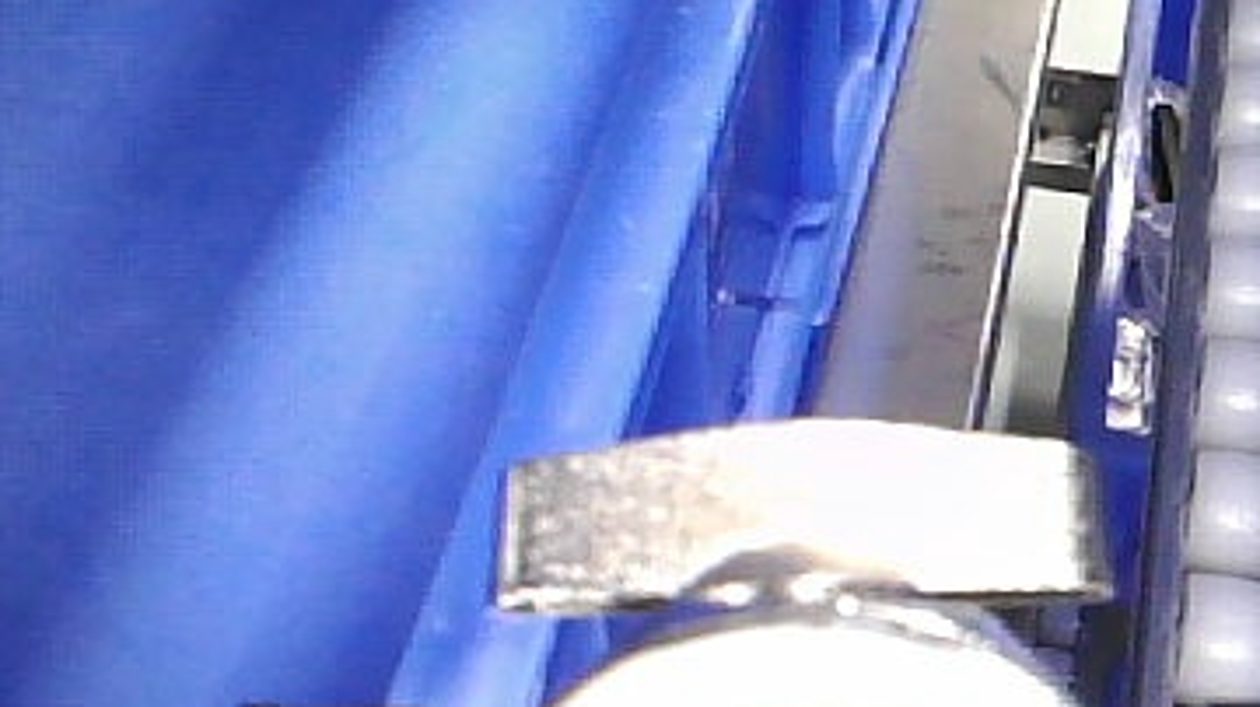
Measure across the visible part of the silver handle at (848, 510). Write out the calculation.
Actual span ~ 4.3 cm
Edge pixels: (503, 522), (1094, 503)
Span in the image = sqrt((1094 - 503)**2 + (522 - 503)**2) = 591 px
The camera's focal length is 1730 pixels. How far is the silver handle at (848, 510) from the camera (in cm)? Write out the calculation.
Distance = focal length * actual span / span in the image = 1730 * 4.3 / 591 = 12.6 cm
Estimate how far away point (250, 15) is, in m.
0.521
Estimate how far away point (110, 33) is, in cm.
51.6
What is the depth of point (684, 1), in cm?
28.7
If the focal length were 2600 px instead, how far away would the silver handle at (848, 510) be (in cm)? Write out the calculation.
Distance = focal length * actual span / span in the image = 2600 * 4.3 / 591 = 18.9 cm
